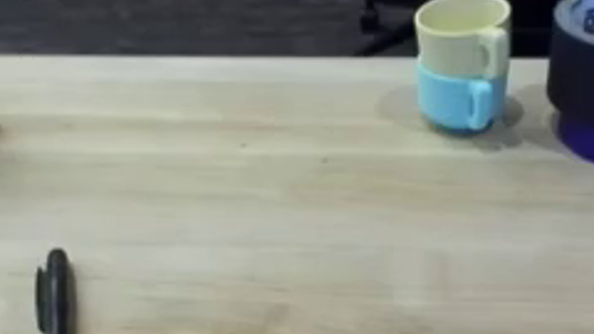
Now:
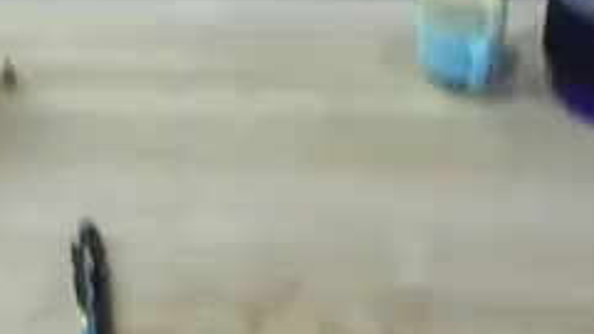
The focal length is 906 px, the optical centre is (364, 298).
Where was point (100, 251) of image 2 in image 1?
[69, 280]
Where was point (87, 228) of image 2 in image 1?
[57, 259]
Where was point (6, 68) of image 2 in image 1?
out of view
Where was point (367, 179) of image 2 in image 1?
[363, 214]
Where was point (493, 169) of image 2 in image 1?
[498, 205]
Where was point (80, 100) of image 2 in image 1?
[63, 144]
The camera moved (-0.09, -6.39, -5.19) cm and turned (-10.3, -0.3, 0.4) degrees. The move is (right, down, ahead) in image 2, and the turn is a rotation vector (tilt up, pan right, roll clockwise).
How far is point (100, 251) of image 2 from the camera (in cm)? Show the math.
Same point in image 1: (69, 280)
Lens distortion: small
Without the rotation = (69, 280) rotated by (10.3, 0.3, -0.4) degrees = (68, 117)
Disparity in y = 117 - 251 = -134 px
Pixels from centre = 117 - 298 = -181 px
Depth = (focal length · move down - pixels from centre · move ahead) / disparity = (906 · (-6.39) - (-181) · (-5.19)) / (-134) = (-5789.34 - 939.39) / (-134) = -6728.73 / (-134) = 50.2 cm
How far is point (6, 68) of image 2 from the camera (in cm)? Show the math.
Same point in image 1: out of view, so can't triangulate
Estimated depth ≈ 59.4 cm
